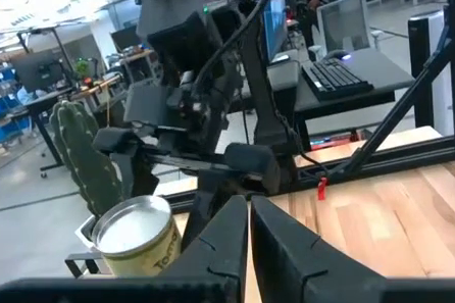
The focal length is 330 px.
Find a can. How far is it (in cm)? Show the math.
Pixel: (137, 236)
Edges: (101, 251), (176, 225)
Span in pixels = sqrt((176 - 101)^2 + (251 - 225)^2) = 79 px
Physical span: about 6.4 cm
Depth = focal length * physical span / span in pixels = 330 * 6.4 / 79 = 26.7 cm
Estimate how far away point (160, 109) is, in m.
0.27
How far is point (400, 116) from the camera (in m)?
0.63
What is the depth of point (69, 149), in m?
0.47
